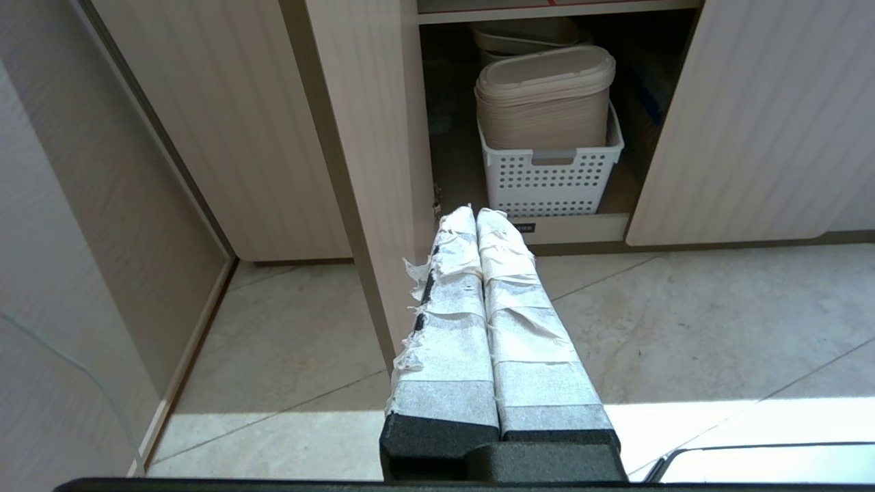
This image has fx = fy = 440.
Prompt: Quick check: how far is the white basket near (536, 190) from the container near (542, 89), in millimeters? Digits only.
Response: 202

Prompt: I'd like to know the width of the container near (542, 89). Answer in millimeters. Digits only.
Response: 225

